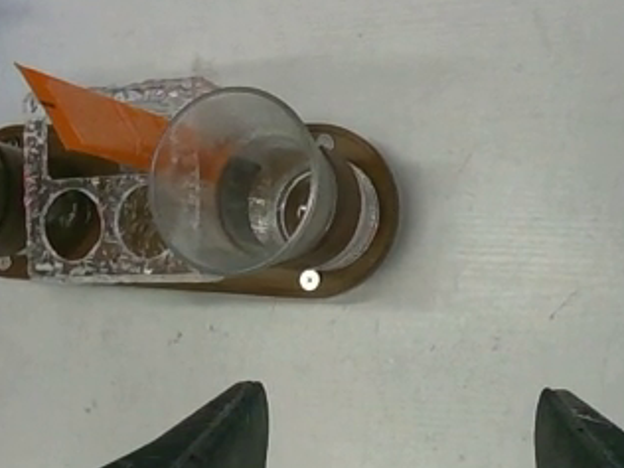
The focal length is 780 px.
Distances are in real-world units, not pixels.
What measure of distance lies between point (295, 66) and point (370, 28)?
2.05 inches

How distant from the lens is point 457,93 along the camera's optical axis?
17.82 inches

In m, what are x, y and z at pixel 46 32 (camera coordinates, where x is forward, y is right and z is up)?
(0.573, -0.180, 0.137)

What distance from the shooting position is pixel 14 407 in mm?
552

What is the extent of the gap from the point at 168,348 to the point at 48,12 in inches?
9.84

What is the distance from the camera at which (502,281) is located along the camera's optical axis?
1.410ft

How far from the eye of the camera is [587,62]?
1.394ft

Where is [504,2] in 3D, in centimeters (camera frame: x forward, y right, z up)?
(44.7, 11.1, 13.2)

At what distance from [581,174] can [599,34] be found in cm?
7.9

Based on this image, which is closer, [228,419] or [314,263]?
[228,419]

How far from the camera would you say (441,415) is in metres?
0.435

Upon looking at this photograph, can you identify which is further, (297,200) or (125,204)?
(297,200)

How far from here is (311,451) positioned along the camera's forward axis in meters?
0.464

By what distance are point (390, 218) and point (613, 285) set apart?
0.128 m

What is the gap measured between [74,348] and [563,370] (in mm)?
322

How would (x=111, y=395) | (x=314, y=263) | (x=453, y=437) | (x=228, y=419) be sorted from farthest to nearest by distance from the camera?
(x=111, y=395), (x=453, y=437), (x=314, y=263), (x=228, y=419)

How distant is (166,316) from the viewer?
1.682 feet

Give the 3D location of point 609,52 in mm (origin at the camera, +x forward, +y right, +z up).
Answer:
(421, 164, 100)

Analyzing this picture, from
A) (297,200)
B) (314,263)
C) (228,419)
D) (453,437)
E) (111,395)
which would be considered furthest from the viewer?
(111,395)

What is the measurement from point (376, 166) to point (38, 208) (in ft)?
0.587

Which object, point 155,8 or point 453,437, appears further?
point 155,8

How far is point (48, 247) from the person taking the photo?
422mm

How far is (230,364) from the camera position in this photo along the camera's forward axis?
491 mm
